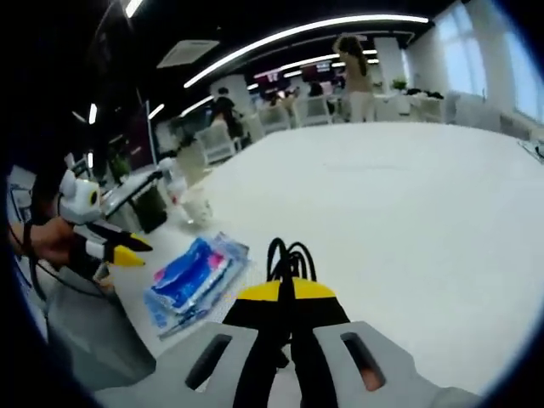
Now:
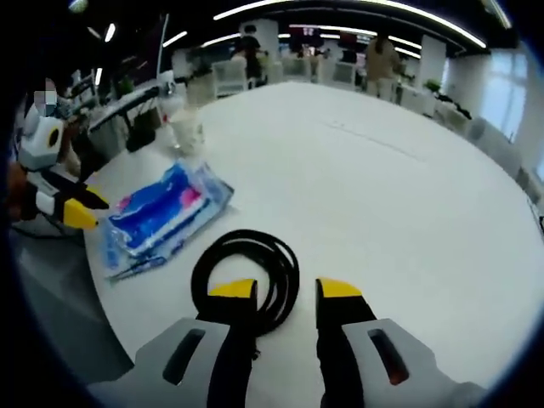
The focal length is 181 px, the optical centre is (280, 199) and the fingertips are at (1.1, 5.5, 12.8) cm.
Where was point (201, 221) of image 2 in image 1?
[229, 276]
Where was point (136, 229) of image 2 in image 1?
[177, 293]
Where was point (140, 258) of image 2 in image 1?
[186, 314]
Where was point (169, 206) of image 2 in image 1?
[201, 271]
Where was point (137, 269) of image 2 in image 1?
[184, 323]
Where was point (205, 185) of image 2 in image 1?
[225, 248]
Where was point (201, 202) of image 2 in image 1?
[226, 262]
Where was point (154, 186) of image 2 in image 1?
[183, 258]
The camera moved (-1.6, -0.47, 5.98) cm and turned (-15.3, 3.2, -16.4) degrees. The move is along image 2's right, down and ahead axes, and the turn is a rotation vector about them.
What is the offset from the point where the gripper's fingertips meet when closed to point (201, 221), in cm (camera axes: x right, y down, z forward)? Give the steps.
Match in image 1: (229, 276)
Lens distortion: too large to triangulate
Depth by eye ≈ 19.7 cm
Right of the camera ≈ -9.3 cm
Down from the camera ≈ 2.6 cm
From the fingertips = (right, down, depth) − fingertips = (-9.3, 2.6, 19.7) − (1.1, 5.5, 12.8) = (-10.4, -2.9, 6.9) cm
Is that point where the fingertips would close? no
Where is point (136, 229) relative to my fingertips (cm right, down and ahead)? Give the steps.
Match in image 1: (177, 293)
Lens distortion: too large to triangulate
Depth by eye ≈ 17.0 cm
Right of the camera ≈ -17.9 cm
Down from the camera ≈ 3.7 cm
From the fingertips = (right, down, depth) − fingertips = (-17.9, 3.7, 17.0) − (1.1, 5.5, 12.8) = (-19.0, -1.8, 4.2) cm
Is that point where the fingertips would close? no
